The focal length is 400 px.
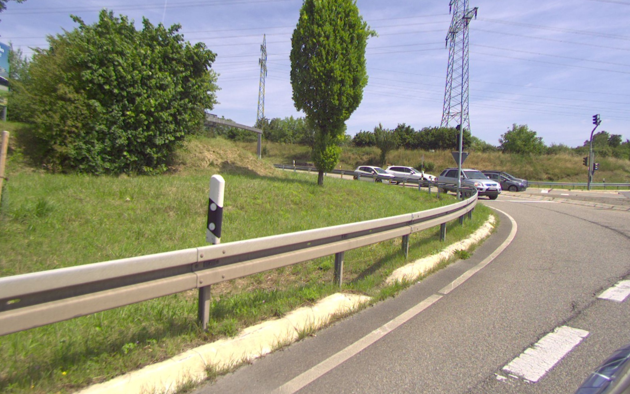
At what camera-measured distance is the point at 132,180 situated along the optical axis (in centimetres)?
1124

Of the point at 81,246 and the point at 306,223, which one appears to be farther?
the point at 306,223

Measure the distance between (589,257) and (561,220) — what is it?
6.77m

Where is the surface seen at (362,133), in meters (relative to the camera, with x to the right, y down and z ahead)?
(8.40, -10.87, 70.74)

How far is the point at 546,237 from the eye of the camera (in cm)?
997

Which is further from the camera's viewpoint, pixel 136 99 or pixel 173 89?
pixel 173 89

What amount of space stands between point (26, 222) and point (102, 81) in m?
6.92

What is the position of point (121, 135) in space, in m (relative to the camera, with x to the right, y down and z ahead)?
(-6.13, -1.87, 12.05)

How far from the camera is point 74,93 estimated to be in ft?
37.3

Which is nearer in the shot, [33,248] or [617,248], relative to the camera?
[33,248]

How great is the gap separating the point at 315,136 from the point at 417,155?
2007 inches

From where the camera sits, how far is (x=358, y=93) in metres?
14.6

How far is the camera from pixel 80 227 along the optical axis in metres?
6.46

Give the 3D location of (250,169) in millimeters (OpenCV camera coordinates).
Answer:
(-2920, -1199, 17569)

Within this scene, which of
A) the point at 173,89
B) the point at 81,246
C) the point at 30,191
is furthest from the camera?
the point at 173,89

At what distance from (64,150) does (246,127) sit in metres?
56.7

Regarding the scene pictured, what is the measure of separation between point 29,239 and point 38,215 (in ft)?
3.54

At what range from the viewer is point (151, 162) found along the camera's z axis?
13.2 m

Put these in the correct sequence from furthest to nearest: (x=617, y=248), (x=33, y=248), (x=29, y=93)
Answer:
(x=29, y=93)
(x=617, y=248)
(x=33, y=248)

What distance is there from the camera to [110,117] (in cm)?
1193

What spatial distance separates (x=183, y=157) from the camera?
52.2 feet

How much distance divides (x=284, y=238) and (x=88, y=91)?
337 inches

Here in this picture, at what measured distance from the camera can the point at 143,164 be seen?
522 inches
